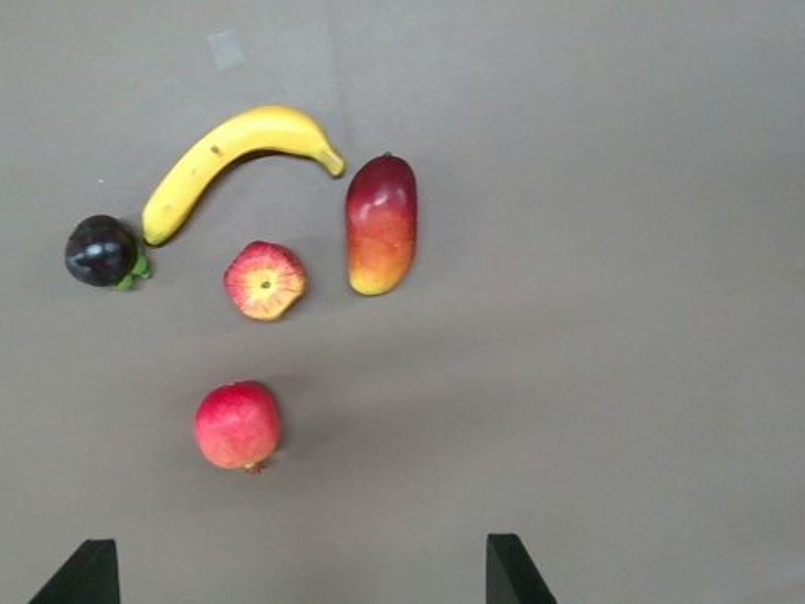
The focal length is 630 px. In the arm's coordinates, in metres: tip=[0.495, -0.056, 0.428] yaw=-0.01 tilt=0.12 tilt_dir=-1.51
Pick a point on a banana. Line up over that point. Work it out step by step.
Banana: pixel (264, 129)
Where the gripper would land: (331, 287)
Gap right in the picture ≈ -0.052 m
Gap up in the picture ≈ 0.141 m
Picture right, in the arm's axes = (cos(yaw), sin(yaw)) = (cos(-0.01), sin(-0.01)) = (1.000, -0.010)
Picture up, in the arm's axes = (-sin(yaw), cos(yaw)) = (0.010, 1.000)
Move = gap right * picture right + gap up * picture up = -0.052 * (1.000, -0.010) + 0.141 * (0.010, 1.000) = (-0.051, 0.142) m
Goal = tip + move = (0.495, -0.056) + (-0.051, 0.142) = (0.444, 0.086) m
Length of the move = sqrt((-0.051)^2 + 0.142^2) = 0.151 m
Lined up before the move (within 0.02 m)? 0.151 >= 0.02, so no
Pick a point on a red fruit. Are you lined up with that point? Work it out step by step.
Red fruit: pixel (235, 419)
Where the gripper would land: (331, 287)
Gap right in the picture ≈ -0.086 m
Gap up in the picture ≈ -0.106 m
Picture right, in the arm's axes = (cos(yaw), sin(yaw)) = (cos(-0.01), sin(-0.01)) = (1.000, -0.010)
Picture up, in the arm's axes = (-sin(yaw), cos(yaw)) = (0.010, 1.000)
Move = gap right * picture right + gap up * picture up = -0.086 * (1.000, -0.010) + (-0.106) * (0.010, 1.000) = (-0.087, -0.105) m
Goal = tip + move = (0.495, -0.056) + (-0.087, -0.105) = (0.408, -0.161) m
Length of the move = sqrt((-0.087)^2 + (-0.105)^2) = 0.136 m
Lined up (within 0.02 m)? 0.136 >= 0.02, so no
